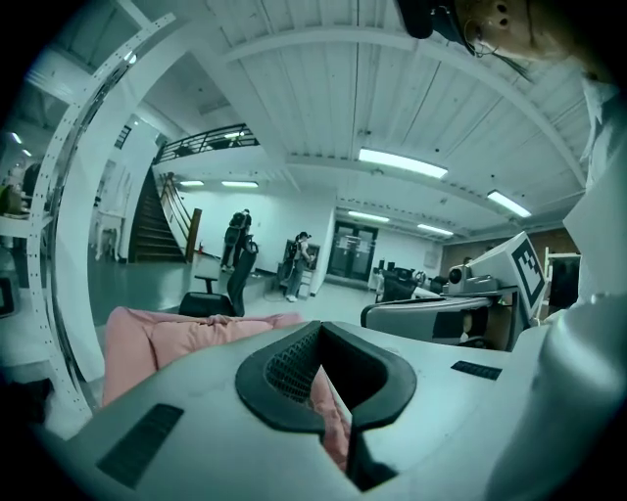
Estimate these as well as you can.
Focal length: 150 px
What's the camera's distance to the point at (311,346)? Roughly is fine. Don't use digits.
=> nine centimetres
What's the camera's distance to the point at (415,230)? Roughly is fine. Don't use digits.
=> four hundred eight centimetres
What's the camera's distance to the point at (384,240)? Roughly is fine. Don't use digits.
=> four hundred twenty-seven centimetres
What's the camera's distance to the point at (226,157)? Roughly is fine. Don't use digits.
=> two hundred seventy-six centimetres
